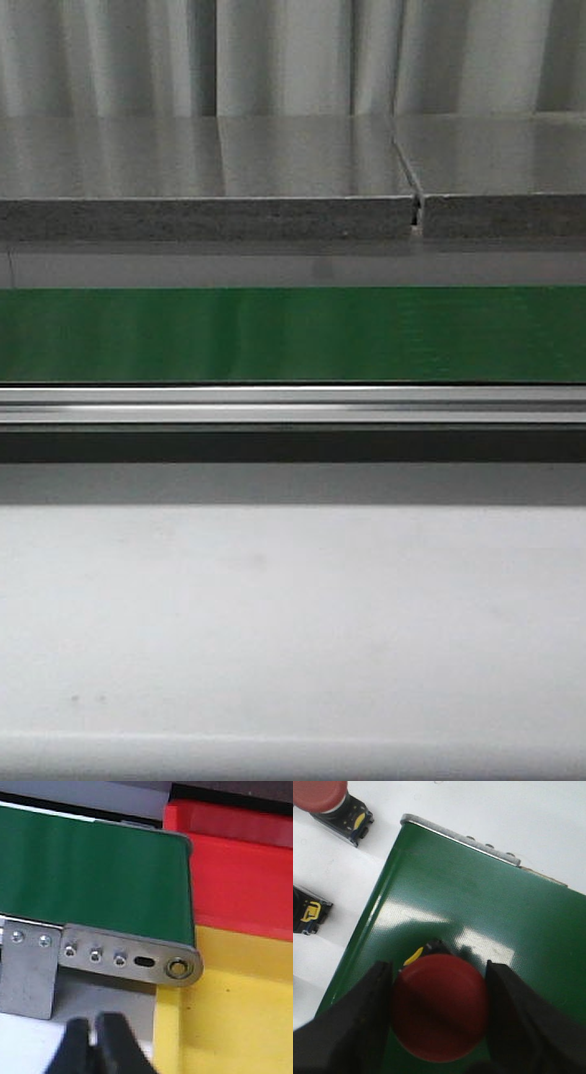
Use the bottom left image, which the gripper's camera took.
sensor-to-surface at (x=41, y=1036) distance: 33.8 centimeters
range to the surface at (x=84, y=841): 41.1 centimeters
more distant of the surface at (x=9, y=880) / the surface at (x=268, y=983): The surface at (x=268, y=983)
the surface at (x=207, y=1049) camera range: 35.5 centimeters
depth of the surface at (x=208, y=955): 42.1 centimeters
the surface at (x=17, y=900) distance from viewpoint: 32.6 centimeters
